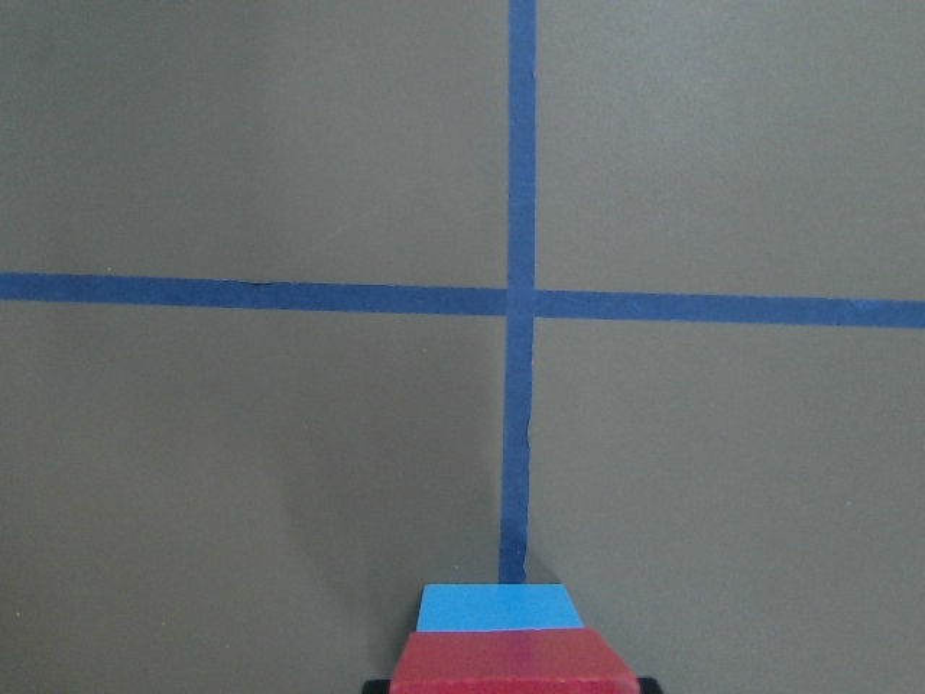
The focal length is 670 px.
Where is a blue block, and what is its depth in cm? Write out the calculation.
Position in the image: (451, 606)
Opposite edges: (421, 607), (574, 607)
Apparent size = 574 - 421 = 153 px
True size ≈ 4.9 cm
Distance from the camera = focal length · true size / apparent size = 670 · 4.9 / 153 = 21.5 cm
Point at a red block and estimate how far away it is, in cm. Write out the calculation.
Position in the image: (538, 661)
Opposite edges: (399, 661), (623, 661)
Apparent size = 623 - 399 = 224 px
True size ≈ 5.2 cm
Distance from the camera = focal length · true size / apparent size = 670 · 5.2 / 224 = 15.6 cm
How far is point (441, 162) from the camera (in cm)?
24.3
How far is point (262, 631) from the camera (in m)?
0.238
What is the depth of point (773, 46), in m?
0.245
